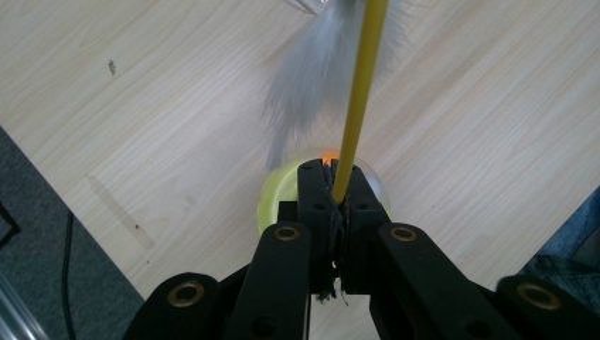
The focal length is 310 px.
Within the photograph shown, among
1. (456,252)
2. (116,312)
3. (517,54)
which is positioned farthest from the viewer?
(116,312)

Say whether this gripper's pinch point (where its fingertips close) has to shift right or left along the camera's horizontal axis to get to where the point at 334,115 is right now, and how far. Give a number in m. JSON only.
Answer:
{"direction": "right", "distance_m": 0.021}

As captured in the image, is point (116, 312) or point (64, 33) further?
point (116, 312)

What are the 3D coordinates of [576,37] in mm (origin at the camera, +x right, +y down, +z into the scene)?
(251, -121, 278)

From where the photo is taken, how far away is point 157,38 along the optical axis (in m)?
0.29

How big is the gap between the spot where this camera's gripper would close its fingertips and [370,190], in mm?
18

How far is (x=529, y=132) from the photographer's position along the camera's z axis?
0.27m

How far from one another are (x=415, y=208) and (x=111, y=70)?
306 millimetres

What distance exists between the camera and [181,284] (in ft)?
0.20

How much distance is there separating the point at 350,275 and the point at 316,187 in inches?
1.23

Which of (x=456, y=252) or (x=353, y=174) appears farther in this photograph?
(x=456, y=252)

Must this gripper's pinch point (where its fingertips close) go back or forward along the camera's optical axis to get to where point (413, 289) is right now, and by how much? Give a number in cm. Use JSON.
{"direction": "back", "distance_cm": 5.8}

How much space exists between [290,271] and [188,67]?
0.27 meters

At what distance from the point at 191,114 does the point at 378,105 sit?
0.17m

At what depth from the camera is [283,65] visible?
283mm

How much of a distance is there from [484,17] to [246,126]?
24.2 cm

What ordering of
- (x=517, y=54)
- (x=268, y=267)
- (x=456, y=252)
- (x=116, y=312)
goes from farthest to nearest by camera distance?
(x=116, y=312) > (x=517, y=54) > (x=456, y=252) > (x=268, y=267)

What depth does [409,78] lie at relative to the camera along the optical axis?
0.28 meters

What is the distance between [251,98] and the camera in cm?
28.0

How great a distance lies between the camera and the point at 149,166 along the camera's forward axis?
275mm

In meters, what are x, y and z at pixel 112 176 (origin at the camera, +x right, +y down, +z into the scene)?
(-0.169, 0.005, 0.275)

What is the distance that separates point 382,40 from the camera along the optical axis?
11.16 inches

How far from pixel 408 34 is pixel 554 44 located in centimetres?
13.1

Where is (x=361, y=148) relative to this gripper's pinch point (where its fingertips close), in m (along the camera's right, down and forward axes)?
(0.045, -0.027, 0.157)

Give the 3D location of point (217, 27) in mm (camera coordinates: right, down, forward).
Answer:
(-79, -135, 290)

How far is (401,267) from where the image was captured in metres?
0.06

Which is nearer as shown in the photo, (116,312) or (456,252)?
(456,252)
